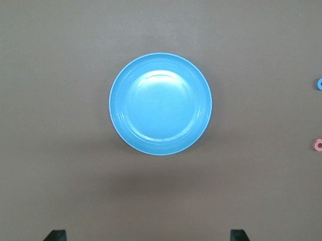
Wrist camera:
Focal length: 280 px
Right now, the blue plate @ <160, 104> is 0.405 metres from the gripper tips.
